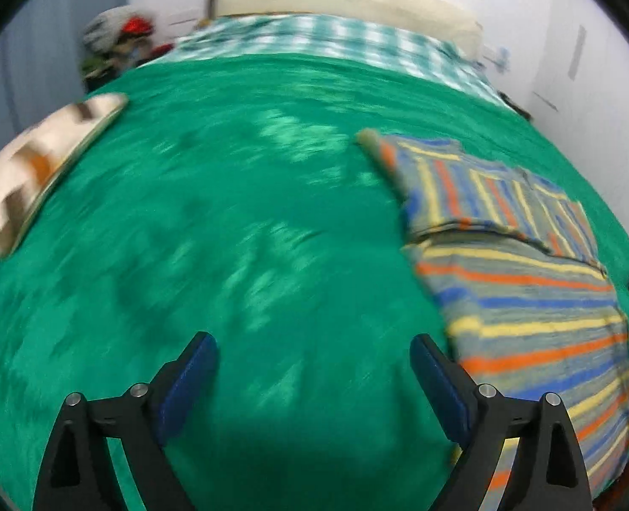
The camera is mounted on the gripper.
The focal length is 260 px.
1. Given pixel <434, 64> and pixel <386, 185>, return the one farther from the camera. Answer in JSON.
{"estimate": "pixel <434, 64>"}
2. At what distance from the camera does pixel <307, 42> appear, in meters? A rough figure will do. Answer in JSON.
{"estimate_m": 0.92}
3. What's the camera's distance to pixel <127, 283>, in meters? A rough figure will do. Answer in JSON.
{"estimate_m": 0.15}
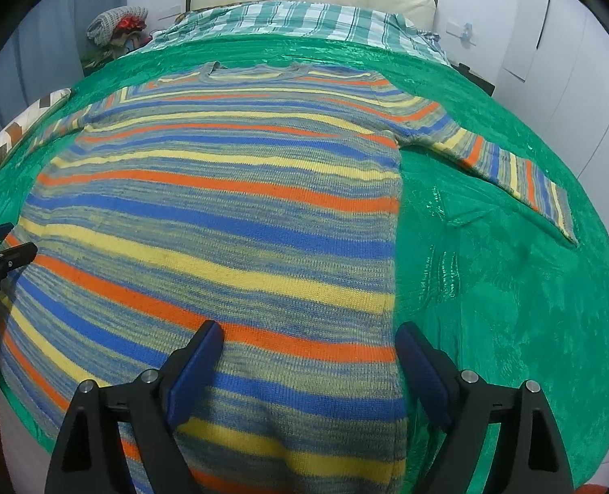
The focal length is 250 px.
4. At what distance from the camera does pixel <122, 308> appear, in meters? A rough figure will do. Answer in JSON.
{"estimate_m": 0.09}
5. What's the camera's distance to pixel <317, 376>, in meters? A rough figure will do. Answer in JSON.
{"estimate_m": 0.09}
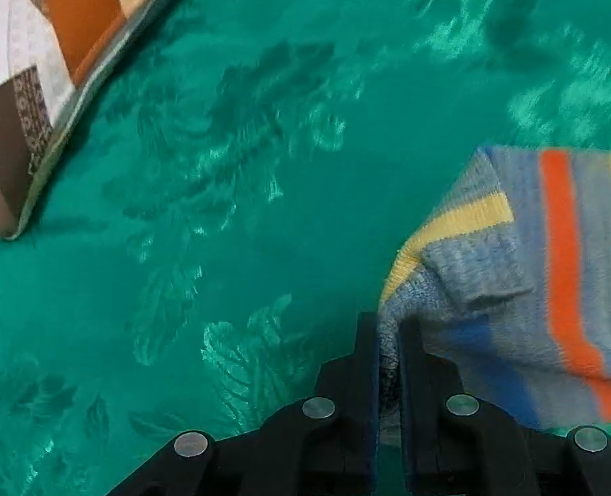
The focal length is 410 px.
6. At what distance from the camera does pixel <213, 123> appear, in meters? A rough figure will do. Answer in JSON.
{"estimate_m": 0.17}
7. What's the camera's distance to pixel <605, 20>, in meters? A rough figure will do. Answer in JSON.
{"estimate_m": 0.13}
